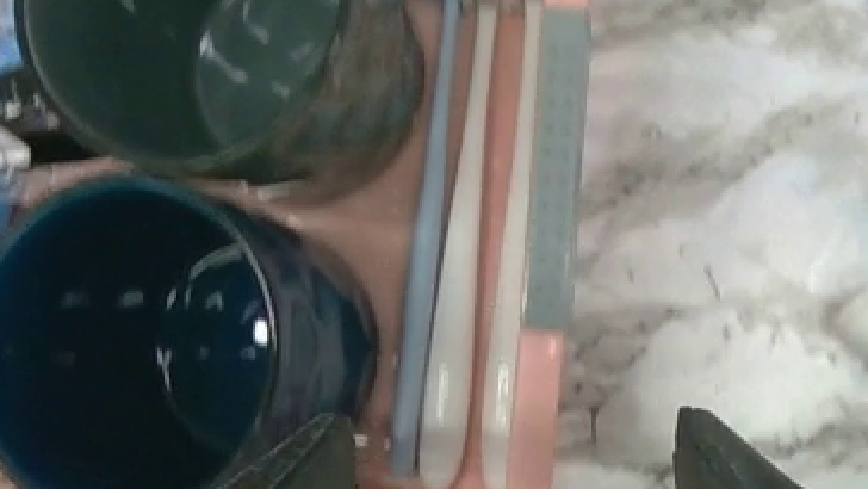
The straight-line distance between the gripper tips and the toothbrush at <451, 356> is 0.16 meters.
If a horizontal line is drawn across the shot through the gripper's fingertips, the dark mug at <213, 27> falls above it.
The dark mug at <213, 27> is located 0.22 meters from the end effector's fingertips.
